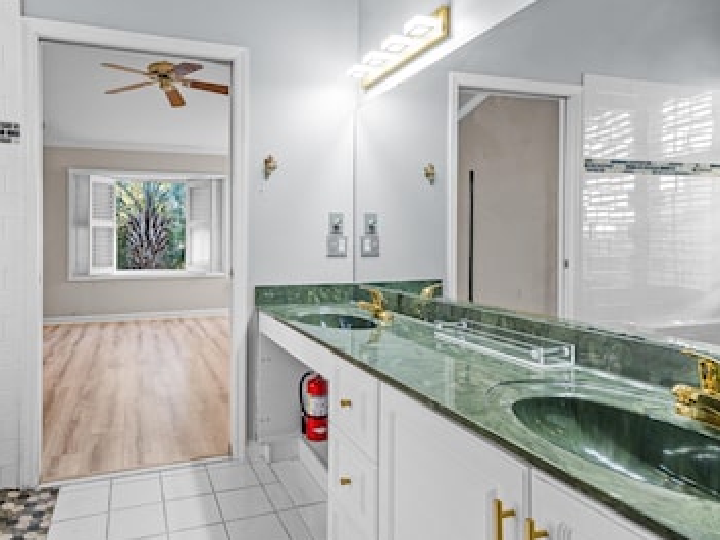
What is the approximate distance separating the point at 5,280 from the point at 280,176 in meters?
1.37

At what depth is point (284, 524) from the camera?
6.55 feet

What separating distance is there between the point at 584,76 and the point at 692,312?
64 centimetres

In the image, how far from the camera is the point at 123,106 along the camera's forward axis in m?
5.08

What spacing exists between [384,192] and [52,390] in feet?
9.03

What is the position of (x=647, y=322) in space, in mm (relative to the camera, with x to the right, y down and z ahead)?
(674, 128, 1367)

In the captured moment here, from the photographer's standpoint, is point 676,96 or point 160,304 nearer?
point 676,96

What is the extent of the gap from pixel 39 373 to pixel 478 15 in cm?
234

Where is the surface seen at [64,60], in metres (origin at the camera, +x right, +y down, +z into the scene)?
(-2.49, -1.76, 4.03)

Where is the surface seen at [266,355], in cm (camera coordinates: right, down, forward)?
(-49, 43, 258)

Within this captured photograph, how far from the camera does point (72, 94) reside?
469cm

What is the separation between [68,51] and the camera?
12.7 feet

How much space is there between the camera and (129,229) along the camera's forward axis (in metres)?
6.79

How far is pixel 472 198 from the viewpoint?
1916 millimetres

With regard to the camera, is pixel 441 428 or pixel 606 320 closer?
pixel 441 428

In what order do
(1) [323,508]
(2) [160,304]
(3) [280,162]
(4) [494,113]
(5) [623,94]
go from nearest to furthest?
1. (5) [623,94]
2. (4) [494,113]
3. (1) [323,508]
4. (3) [280,162]
5. (2) [160,304]

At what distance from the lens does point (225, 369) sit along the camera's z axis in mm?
4258

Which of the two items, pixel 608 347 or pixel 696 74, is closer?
pixel 696 74

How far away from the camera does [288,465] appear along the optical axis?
254 centimetres

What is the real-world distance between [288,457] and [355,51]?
217cm

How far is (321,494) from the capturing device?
7.40 feet

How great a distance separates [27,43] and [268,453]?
86.6 inches

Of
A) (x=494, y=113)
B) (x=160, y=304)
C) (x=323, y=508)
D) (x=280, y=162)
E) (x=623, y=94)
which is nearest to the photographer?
(x=623, y=94)
